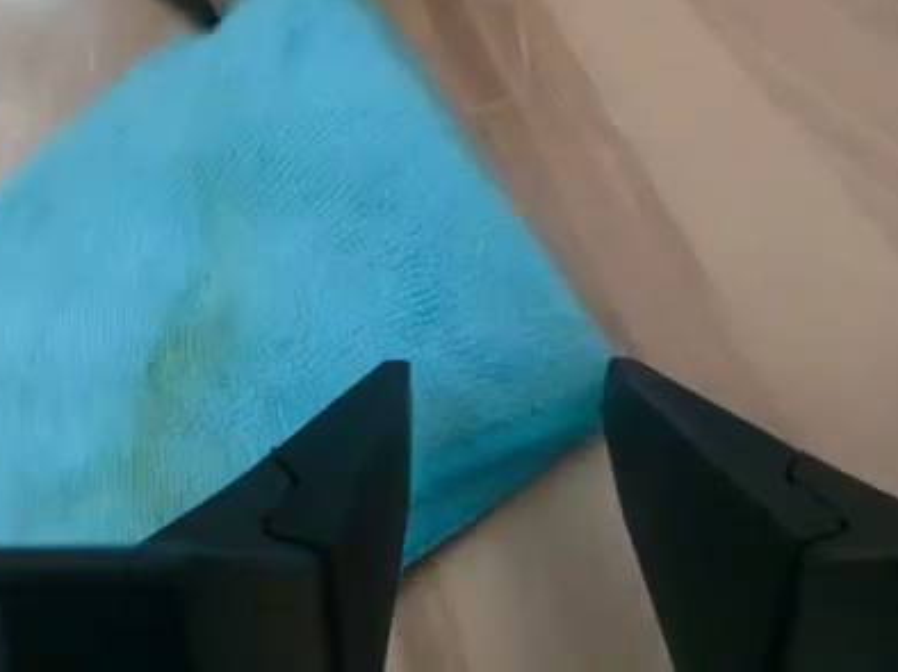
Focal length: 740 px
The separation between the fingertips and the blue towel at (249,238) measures eight centimetres.
